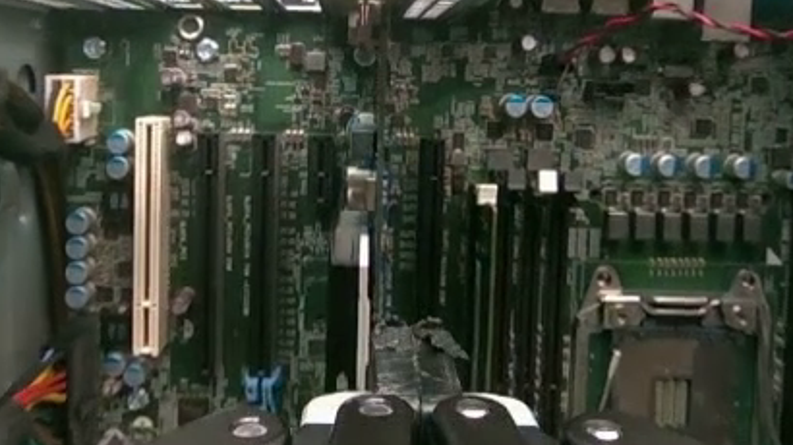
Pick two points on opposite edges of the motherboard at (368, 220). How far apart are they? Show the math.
Physical size ≈ 27.3 cm
Edges: (68, 217), (791, 225)
Apparent size = √((791 − 68)² + (225 − 217)²) = 723 px
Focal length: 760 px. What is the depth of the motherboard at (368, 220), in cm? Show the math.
Depth = focal length × physical size ÷ apparent size = 760 × 27.3 ÷ 723 = 28.7 cm
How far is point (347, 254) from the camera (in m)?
0.218
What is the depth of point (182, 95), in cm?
28.3
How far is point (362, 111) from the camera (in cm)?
28.4
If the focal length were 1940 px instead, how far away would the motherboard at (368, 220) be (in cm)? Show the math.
Depth = focal length × physical size ÷ apparent size = 1940 × 27.3 ÷ 723 = 73.3 cm
